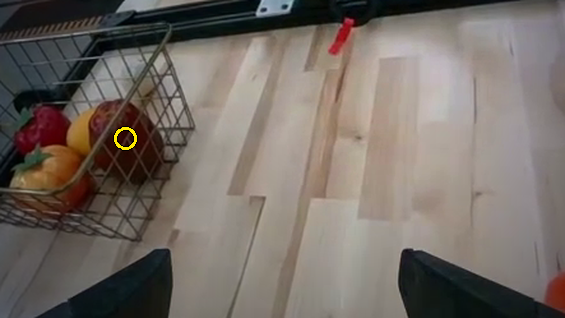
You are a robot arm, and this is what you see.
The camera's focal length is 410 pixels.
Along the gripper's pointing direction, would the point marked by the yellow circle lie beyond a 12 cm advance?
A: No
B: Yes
B

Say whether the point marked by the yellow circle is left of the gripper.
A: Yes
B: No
A

